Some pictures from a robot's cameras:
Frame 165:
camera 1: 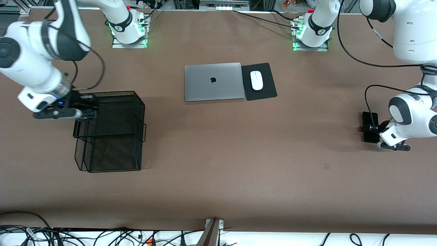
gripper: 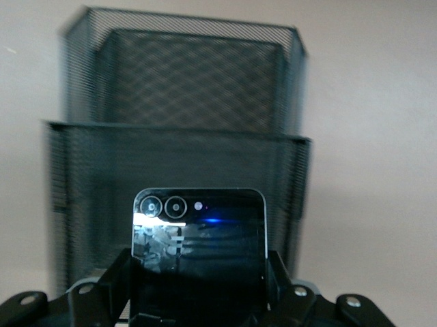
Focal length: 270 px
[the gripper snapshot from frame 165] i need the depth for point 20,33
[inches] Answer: About 14.4 inches
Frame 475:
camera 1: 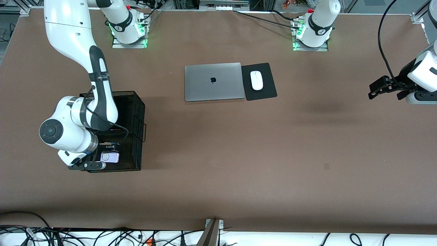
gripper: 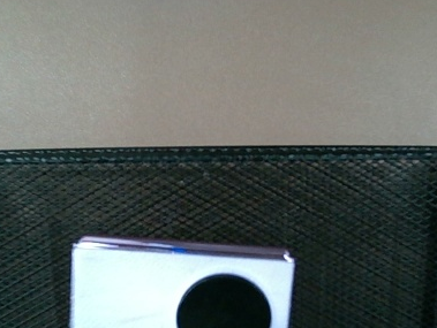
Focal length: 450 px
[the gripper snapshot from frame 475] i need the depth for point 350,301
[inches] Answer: About 9.1 inches
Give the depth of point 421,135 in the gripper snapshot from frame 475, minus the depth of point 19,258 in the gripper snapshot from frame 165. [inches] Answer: -7.1 inches
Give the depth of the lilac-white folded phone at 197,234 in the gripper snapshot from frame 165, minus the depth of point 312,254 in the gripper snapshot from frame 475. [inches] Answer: -2.9 inches
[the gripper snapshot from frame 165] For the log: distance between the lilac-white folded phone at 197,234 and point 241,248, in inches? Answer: About 1.1 inches
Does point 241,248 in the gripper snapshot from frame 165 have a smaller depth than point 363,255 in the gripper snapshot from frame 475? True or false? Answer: True
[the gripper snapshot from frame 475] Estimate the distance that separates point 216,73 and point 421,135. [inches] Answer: About 4.2 inches
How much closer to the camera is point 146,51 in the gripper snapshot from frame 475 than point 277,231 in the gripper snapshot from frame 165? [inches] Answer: 4.0 inches
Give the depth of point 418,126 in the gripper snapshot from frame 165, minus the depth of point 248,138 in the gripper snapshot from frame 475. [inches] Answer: 7.5 inches
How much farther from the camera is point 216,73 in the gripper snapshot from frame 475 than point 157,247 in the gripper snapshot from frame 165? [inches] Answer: 2.7 inches
